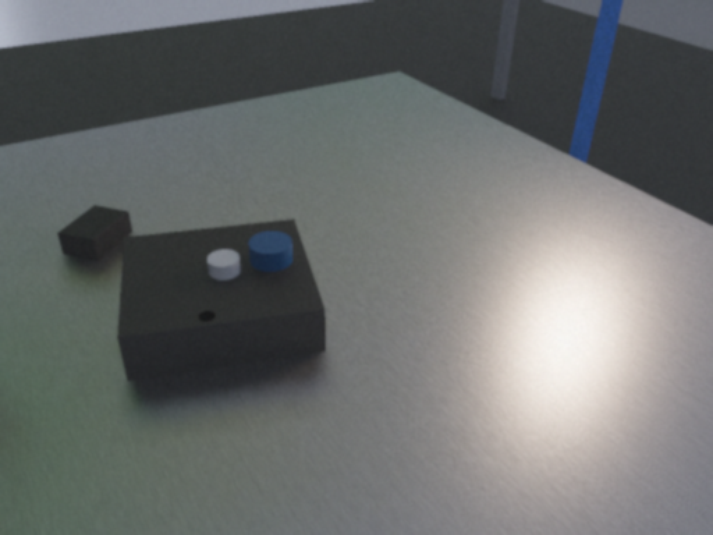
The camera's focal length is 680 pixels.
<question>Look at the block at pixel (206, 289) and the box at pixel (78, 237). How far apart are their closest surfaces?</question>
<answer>6.0cm.</answer>
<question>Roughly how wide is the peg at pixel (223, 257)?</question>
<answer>3.5cm.</answer>
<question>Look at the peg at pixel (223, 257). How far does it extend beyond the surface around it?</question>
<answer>1.8cm.</answer>
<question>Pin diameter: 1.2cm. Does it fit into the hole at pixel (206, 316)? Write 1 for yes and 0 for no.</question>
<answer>1</answer>
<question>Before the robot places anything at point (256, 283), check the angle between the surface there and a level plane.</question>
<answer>0 degrees.</answer>
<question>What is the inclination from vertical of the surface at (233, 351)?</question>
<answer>0 degrees.</answer>
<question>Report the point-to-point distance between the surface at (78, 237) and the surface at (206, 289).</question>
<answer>24.0cm.</answer>
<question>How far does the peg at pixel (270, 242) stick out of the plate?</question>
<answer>2.4cm.</answer>
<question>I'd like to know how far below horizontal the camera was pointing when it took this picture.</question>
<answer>34 degrees.</answer>
